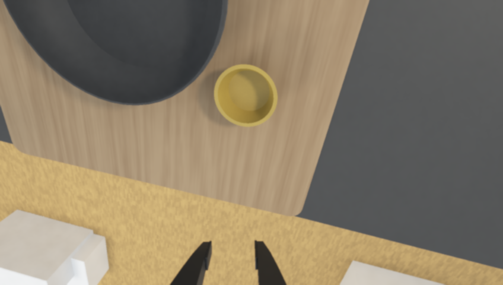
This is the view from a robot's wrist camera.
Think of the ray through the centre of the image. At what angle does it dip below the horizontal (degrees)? 61 degrees
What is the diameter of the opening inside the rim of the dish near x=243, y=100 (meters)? 0.05 m
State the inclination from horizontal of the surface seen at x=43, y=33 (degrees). 71 degrees
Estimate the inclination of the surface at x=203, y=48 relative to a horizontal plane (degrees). 43 degrees
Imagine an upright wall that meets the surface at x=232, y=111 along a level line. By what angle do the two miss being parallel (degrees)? 17 degrees
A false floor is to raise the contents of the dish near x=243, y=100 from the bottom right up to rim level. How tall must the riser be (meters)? 0.02 m
